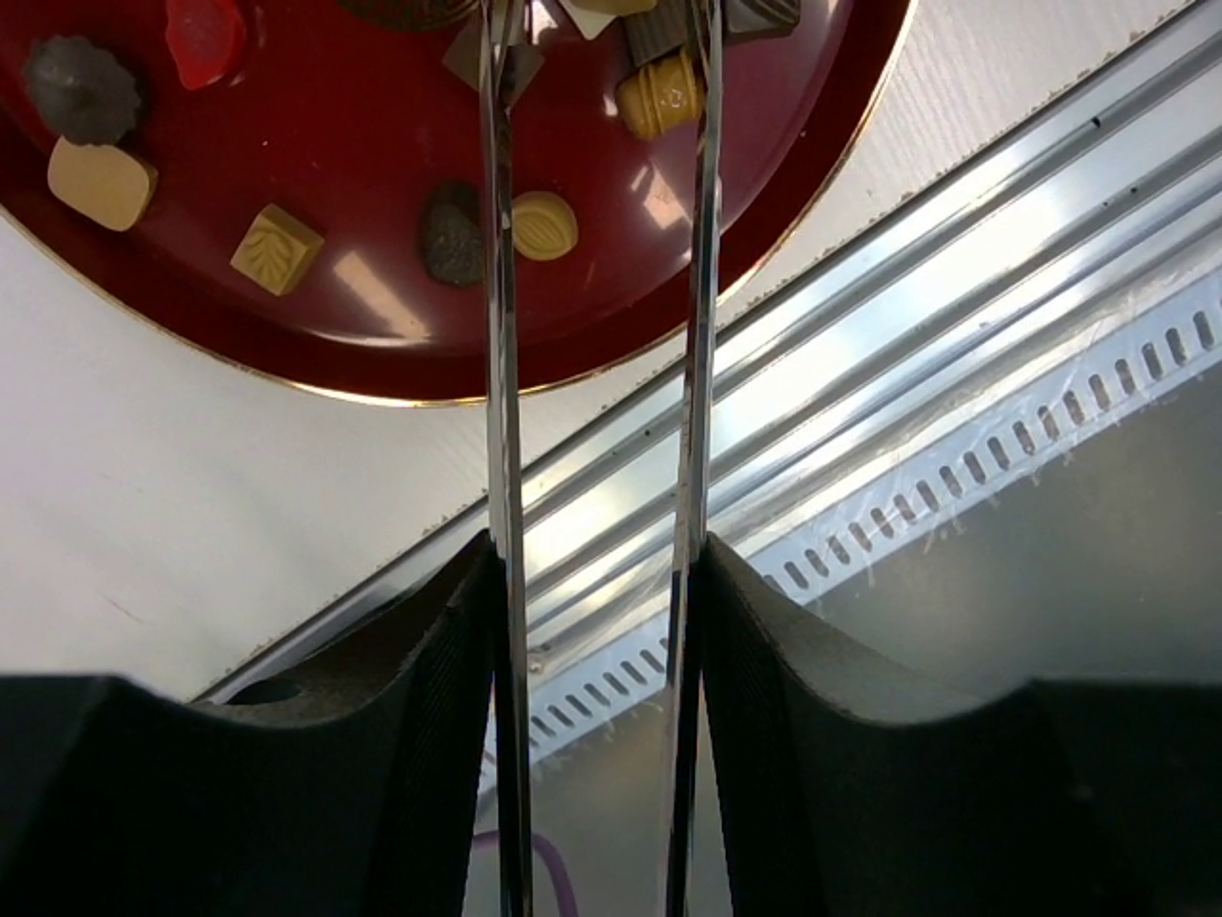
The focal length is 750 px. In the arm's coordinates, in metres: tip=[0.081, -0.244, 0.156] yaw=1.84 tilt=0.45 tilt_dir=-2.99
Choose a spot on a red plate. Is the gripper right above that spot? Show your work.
Red plate: at (363, 134)
Where the gripper would land: (577, 365)
Offset right in the image ≈ -0.068 m
Offset up in the image ≈ 0.075 m
Image right, in the arm's axes = (cos(yaw), sin(yaw)) = (cos(1.84), sin(1.84)) = (-0.266, 0.964)
Image up, in the arm's axes = (-sin(yaw), cos(yaw)) = (-0.964, -0.266)
Move = offset right × image right + offset up × image up = -0.068 × (-0.266, 0.964) + 0.075 × (-0.964, -0.266) = (-0.054, -0.086) m
Goal = tip + move = (0.081, -0.244) + (-0.054, -0.086) = (0.027, -0.330) m
Distance to move = √((-0.054)² + (-0.086)²) = 0.102 m
Lined up (within 0.02 m)? 0.102 ≥ 0.02, so no
